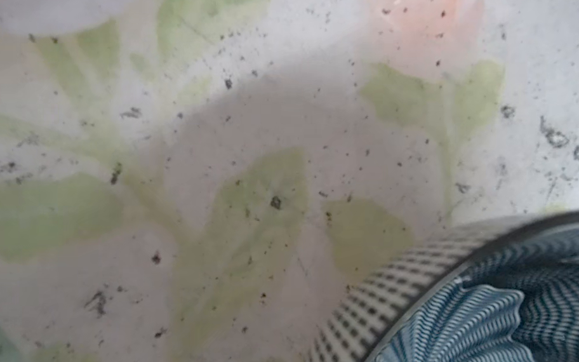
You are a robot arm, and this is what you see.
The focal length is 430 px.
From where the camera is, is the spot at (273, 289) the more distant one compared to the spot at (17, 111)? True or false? true
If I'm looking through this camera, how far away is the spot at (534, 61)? 14.9cm
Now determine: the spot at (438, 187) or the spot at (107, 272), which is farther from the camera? the spot at (438, 187)
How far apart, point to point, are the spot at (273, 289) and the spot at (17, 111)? 7.8cm
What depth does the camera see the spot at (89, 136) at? 10.7cm
